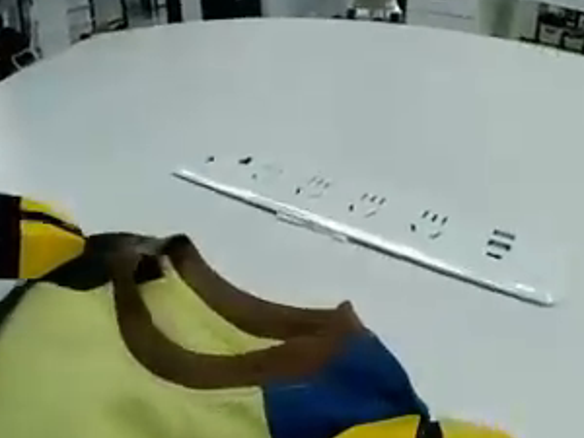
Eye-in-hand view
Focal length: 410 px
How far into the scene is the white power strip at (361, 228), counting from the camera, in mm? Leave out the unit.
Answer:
237
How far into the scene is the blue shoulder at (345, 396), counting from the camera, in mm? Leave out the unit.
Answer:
130
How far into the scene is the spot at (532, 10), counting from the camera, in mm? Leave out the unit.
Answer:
3286
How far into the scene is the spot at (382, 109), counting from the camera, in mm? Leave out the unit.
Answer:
379
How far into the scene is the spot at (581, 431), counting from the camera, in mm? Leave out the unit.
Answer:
113
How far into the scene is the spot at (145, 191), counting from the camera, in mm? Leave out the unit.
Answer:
312
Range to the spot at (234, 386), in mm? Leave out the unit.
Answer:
151
